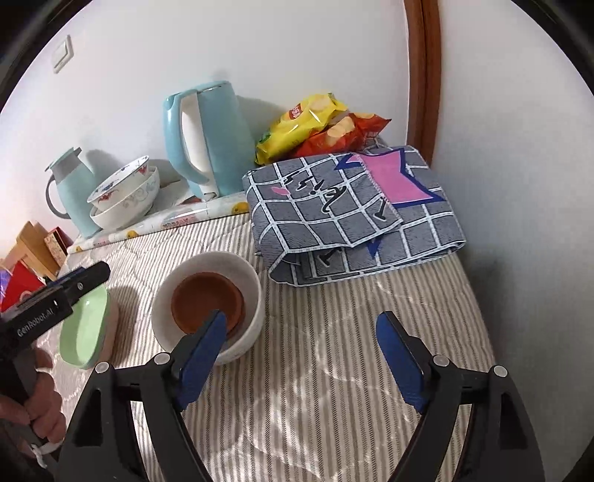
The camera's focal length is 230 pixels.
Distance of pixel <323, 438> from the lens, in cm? 15.6 cm
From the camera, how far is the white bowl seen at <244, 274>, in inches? 8.8 in
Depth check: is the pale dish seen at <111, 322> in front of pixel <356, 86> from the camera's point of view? yes
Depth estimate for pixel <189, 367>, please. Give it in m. 0.069 m
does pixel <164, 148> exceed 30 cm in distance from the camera yes
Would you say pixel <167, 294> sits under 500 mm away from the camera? yes
